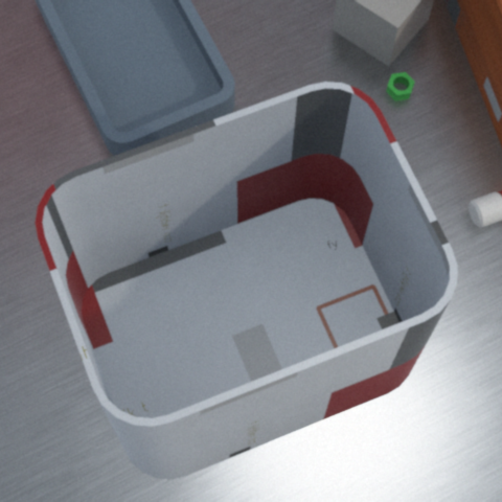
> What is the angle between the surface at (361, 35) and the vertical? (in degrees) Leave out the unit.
0
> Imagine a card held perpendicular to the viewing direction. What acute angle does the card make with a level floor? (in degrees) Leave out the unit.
21
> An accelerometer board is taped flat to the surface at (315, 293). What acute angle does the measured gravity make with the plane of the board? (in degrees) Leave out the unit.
90
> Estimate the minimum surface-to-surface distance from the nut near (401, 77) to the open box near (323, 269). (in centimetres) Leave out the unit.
5.0
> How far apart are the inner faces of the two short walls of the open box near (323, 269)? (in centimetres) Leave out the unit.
10.8
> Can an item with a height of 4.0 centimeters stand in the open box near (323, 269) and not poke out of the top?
Yes.
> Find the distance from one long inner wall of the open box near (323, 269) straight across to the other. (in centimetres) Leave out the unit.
7.9
